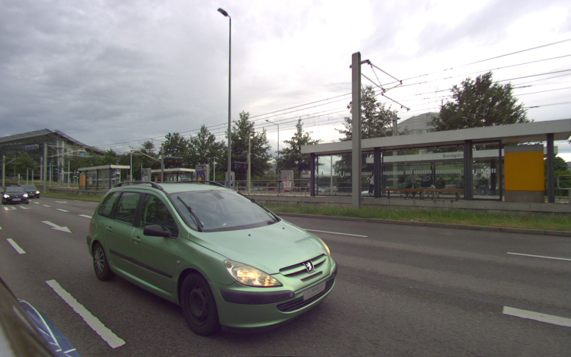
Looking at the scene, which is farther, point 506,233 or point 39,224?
point 39,224

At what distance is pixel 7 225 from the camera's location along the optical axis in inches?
487

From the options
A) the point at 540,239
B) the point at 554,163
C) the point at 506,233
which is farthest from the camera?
the point at 554,163

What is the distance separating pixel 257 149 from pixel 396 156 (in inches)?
1158

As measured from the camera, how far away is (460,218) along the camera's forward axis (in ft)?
33.0

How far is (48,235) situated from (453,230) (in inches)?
489

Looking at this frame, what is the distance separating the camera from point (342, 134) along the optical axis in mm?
38021

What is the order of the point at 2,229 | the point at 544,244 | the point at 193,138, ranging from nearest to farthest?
the point at 544,244 → the point at 2,229 → the point at 193,138

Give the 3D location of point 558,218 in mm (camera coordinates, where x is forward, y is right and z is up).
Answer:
(9029, 8425, -1222)

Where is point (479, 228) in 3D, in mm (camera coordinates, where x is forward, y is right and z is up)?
(8880, 5943, -1468)

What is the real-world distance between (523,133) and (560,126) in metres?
0.94

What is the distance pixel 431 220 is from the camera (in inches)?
396

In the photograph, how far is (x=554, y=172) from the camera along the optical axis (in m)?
9.82

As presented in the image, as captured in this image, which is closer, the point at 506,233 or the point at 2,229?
the point at 506,233

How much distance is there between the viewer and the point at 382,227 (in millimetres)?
9574

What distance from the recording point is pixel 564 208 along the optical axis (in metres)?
9.54

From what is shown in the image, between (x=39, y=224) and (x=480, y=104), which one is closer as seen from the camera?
(x=39, y=224)

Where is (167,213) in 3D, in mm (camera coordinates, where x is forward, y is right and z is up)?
(5058, -1929, -593)

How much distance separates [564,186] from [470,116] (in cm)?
2194

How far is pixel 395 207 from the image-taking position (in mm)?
12877

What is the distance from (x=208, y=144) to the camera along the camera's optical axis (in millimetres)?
59793

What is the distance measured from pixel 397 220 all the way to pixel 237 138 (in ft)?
136

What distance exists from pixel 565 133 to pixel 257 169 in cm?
4229
